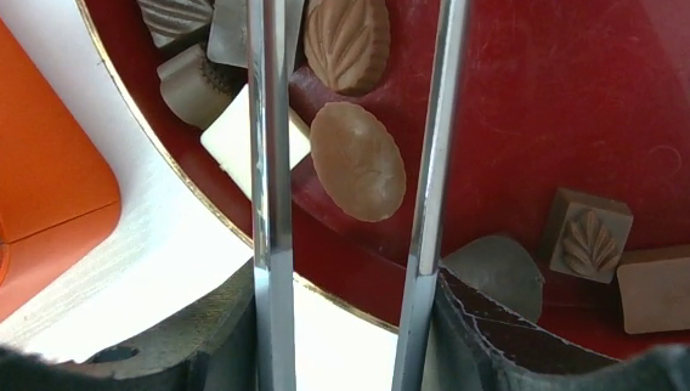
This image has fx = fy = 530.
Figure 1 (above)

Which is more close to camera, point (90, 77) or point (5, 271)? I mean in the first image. point (5, 271)
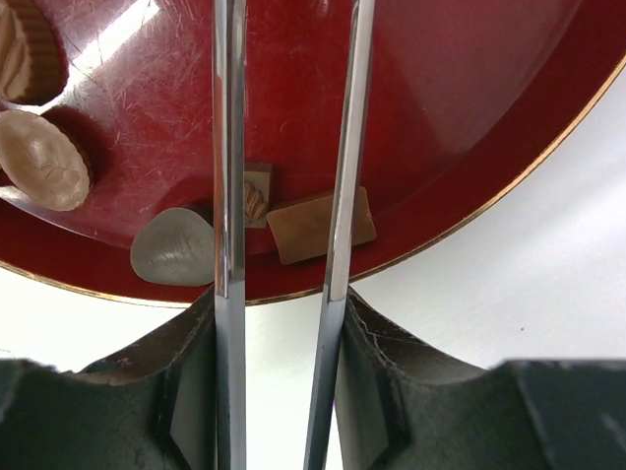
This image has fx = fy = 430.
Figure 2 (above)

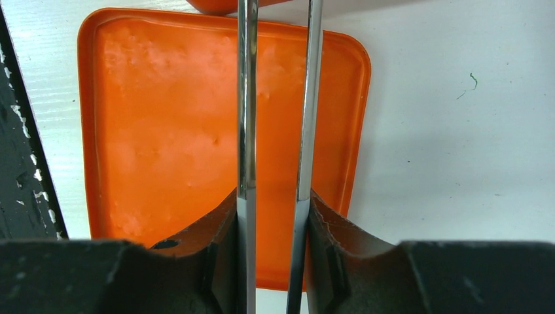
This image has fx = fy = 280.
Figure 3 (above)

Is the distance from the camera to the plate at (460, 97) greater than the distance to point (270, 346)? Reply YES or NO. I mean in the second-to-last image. NO
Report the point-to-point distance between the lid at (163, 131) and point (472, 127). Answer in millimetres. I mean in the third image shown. around 214 millimetres
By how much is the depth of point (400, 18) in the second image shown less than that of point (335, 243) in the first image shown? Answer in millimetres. 23 millimetres
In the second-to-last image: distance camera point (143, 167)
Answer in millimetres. around 155 millimetres
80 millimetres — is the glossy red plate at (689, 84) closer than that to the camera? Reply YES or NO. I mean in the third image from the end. NO
